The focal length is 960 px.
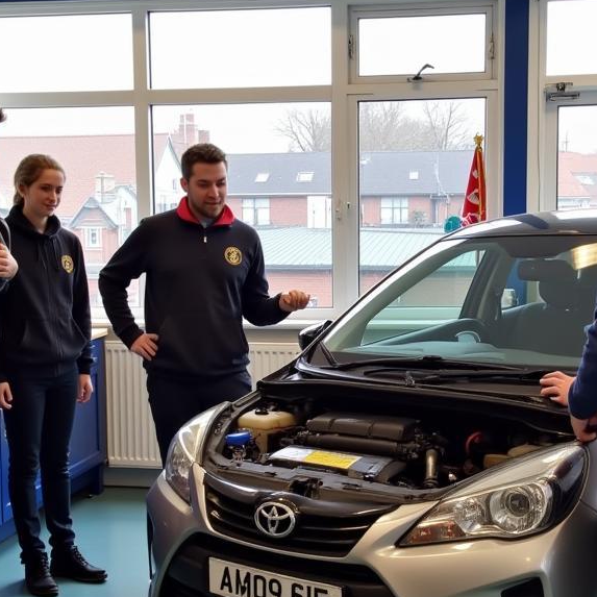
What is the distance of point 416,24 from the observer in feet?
17.6

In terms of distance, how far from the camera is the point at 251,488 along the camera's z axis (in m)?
2.28

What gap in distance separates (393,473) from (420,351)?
0.59 m

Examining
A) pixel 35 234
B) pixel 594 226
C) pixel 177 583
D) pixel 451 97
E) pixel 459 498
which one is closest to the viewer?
pixel 459 498

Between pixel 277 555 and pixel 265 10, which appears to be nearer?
pixel 277 555

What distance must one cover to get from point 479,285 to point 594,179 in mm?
2470

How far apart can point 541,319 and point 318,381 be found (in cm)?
68

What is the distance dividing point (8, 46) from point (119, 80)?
27.4 inches

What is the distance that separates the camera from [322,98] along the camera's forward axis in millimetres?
5373

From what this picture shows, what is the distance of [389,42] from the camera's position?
212 inches

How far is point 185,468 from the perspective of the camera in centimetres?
251

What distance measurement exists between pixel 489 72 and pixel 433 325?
262cm

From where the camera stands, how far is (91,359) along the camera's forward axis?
12.5ft

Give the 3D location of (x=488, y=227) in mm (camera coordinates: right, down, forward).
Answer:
(610, -225, 3132)

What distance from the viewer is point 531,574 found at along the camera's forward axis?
6.40ft

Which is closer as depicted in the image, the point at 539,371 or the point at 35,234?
the point at 539,371

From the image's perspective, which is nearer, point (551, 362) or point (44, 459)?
point (551, 362)

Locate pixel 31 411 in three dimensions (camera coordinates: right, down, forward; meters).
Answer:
(-0.97, 0.41, 3.47)

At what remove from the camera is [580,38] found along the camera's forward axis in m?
5.23

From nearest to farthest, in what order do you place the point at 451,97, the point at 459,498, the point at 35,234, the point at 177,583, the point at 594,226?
the point at 459,498 → the point at 177,583 → the point at 594,226 → the point at 35,234 → the point at 451,97

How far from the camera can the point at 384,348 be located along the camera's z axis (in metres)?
2.90

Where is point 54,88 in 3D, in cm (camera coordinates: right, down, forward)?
(-140, -120, 562)

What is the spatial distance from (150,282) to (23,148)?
2.52 meters
